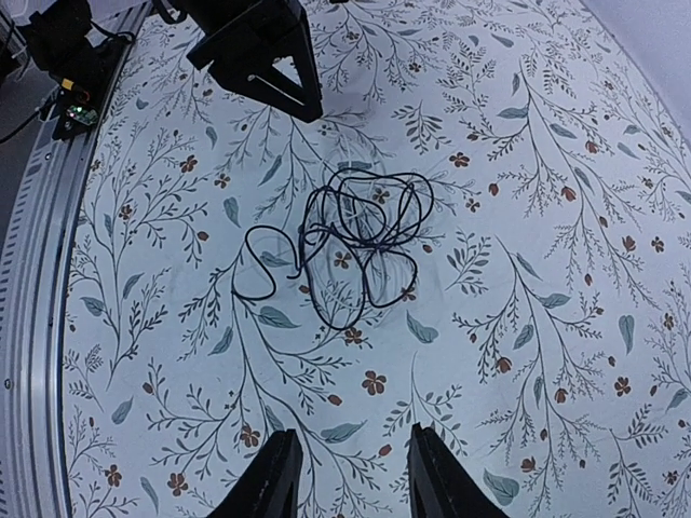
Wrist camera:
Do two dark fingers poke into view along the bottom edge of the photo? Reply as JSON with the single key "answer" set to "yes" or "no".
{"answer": "yes"}
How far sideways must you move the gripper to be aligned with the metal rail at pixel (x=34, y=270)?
Best guess: 13.0 inches left.
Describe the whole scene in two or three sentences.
A tangled dark cord lies in loose loops on a pale surface covered with a leaf and flower pattern. Two dark gripper fingers reach in from the bottom edge, and another black mechanical part enters from the top left. A silvery metal rail runs along the left side.
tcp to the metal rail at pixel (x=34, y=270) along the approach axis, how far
7.8 inches or so.
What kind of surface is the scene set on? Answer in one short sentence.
It is a pale surface with a floral and leafy print.
